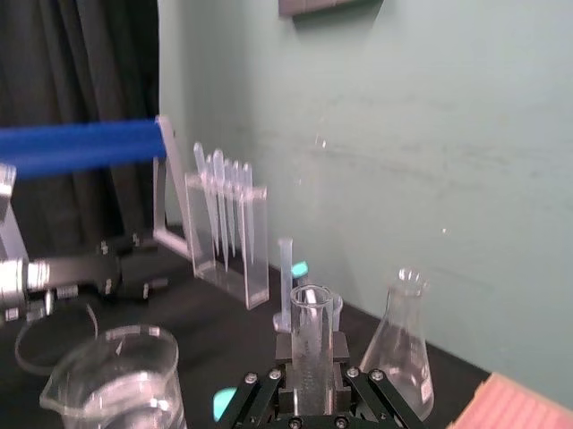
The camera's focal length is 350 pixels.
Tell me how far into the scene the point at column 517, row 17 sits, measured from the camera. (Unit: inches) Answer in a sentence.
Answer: I'd estimate 20.4 inches.
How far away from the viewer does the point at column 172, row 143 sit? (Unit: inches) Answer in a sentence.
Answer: The point at column 172, row 143 sits about 26.4 inches away.
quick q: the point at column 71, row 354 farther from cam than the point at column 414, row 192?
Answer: no
